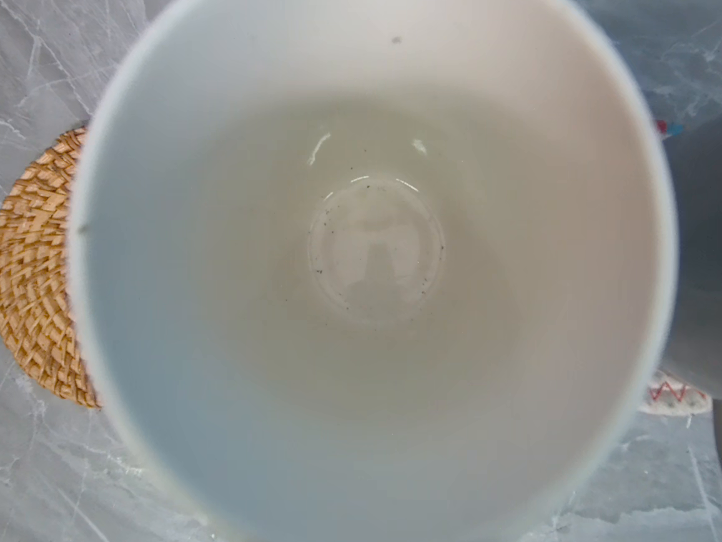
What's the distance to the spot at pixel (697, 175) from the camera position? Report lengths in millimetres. I'd say 92 millimetres.
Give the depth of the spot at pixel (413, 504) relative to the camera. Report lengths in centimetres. It's 6.6 centimetres away.
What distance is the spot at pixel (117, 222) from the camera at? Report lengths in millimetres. Roughly 63 millimetres.
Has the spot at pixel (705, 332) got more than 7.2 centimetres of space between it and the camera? Yes
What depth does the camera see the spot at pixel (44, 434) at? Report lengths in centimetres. Roughly 18.3 centimetres.
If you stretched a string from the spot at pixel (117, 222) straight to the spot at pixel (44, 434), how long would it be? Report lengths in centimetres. Best guess: 16.7 centimetres.
